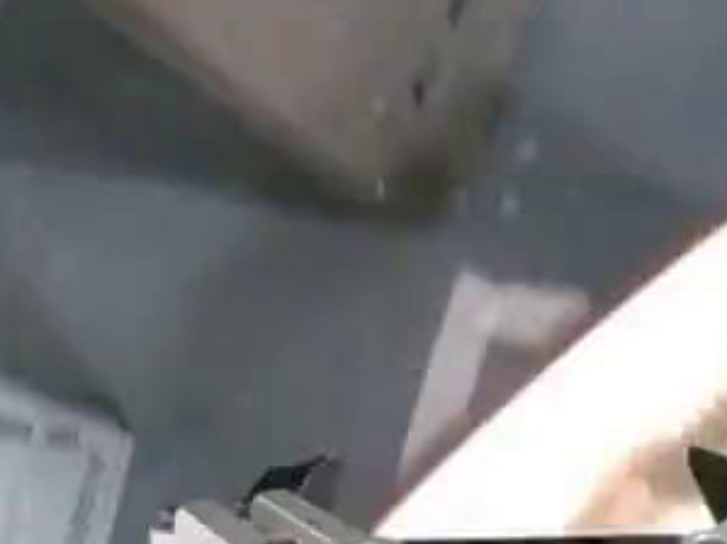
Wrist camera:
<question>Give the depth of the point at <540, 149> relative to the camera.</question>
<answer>approx. 25.7 in</answer>
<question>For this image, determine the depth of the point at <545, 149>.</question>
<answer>approx. 25.6 in</answer>
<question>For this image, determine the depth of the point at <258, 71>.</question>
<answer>approx. 18.9 in</answer>
